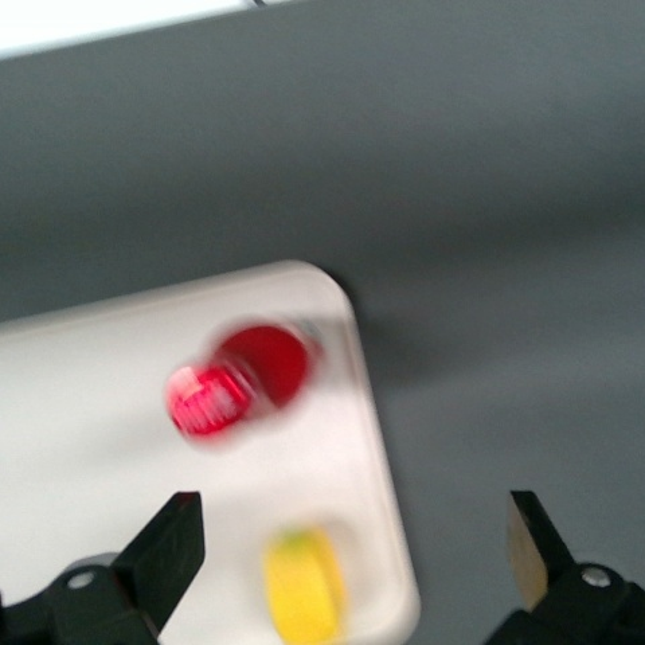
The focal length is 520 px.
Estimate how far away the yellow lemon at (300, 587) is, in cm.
34.0
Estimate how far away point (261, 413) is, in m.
0.20
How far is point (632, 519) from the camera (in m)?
0.38
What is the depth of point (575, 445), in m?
0.38
